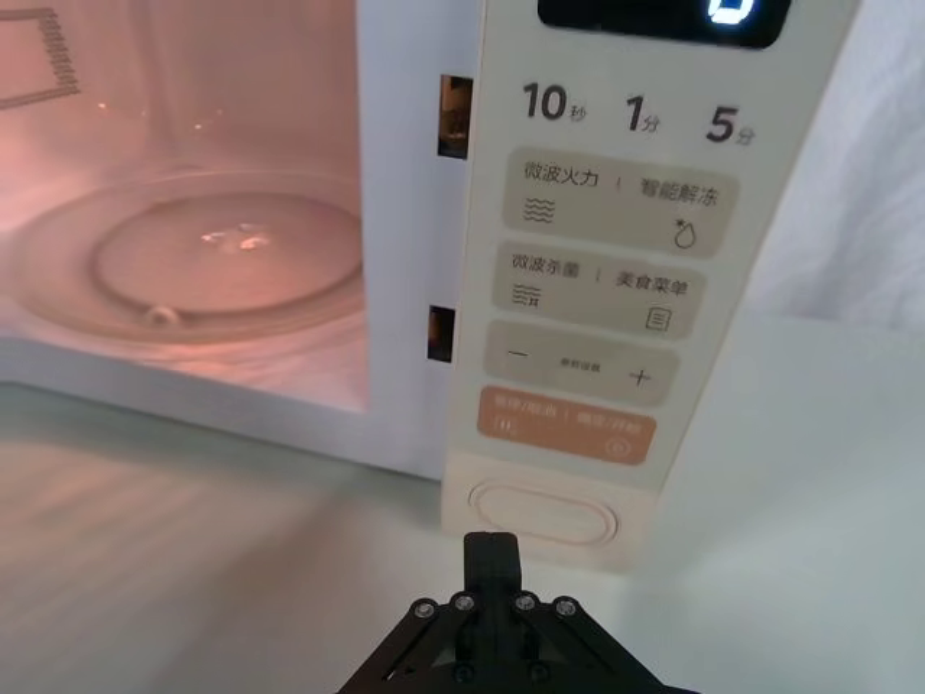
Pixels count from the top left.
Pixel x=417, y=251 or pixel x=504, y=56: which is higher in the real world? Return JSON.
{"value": "pixel x=504, y=56"}
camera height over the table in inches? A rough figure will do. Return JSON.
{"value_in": 9}
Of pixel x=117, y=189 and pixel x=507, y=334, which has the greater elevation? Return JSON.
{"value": "pixel x=507, y=334"}
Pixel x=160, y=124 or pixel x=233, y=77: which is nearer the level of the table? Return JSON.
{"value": "pixel x=160, y=124"}
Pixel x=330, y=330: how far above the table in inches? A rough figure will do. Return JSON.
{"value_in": 2}
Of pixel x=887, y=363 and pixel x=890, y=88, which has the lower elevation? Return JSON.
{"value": "pixel x=887, y=363"}
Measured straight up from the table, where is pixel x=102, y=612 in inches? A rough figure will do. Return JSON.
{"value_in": 0}
